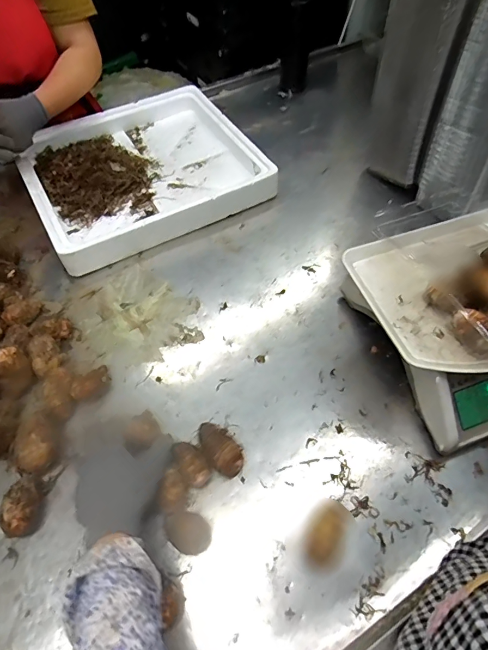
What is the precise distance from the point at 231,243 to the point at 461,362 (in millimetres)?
463

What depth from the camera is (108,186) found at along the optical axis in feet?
2.646

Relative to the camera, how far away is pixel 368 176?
85.1 centimetres

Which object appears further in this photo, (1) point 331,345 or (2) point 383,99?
(2) point 383,99

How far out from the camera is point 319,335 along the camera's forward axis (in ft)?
2.136

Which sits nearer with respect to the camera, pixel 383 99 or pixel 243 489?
pixel 243 489

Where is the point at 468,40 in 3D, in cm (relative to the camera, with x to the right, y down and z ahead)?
(32.0, -40.6, 57.2)

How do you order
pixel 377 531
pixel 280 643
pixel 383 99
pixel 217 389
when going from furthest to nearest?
1. pixel 383 99
2. pixel 217 389
3. pixel 377 531
4. pixel 280 643

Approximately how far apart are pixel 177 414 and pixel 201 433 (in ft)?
0.238

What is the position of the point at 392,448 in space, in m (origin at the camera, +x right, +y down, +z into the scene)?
(0.205, 0.169, 0.550)

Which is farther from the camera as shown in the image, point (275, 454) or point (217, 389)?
point (217, 389)

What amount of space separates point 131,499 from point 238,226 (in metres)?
0.551

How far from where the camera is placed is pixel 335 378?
0.613m

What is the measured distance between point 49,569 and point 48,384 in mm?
230

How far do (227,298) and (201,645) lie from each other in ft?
1.552

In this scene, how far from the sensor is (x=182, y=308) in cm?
67.8

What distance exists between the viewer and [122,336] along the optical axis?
2.171 ft

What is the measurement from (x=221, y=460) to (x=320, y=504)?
13.7 cm

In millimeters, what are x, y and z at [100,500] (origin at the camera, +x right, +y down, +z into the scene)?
(-167, 204, 466)

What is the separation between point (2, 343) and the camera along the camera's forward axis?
0.605 m

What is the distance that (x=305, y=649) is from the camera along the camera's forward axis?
1.409ft

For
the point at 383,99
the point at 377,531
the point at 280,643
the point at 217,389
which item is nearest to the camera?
the point at 280,643

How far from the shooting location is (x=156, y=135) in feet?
3.048
